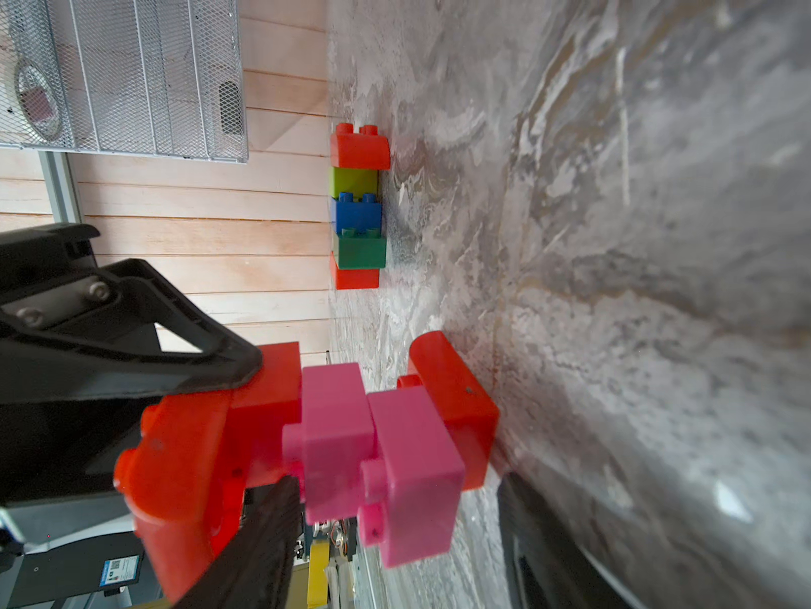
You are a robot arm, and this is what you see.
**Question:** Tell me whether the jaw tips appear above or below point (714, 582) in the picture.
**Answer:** Above

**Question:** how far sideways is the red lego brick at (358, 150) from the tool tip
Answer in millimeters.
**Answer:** Left by 29 mm

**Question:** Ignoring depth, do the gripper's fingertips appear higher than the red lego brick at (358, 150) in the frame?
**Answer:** No

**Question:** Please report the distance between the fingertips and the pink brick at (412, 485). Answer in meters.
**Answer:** 0.016 m

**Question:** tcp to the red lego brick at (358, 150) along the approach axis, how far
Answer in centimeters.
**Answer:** 16.1 cm

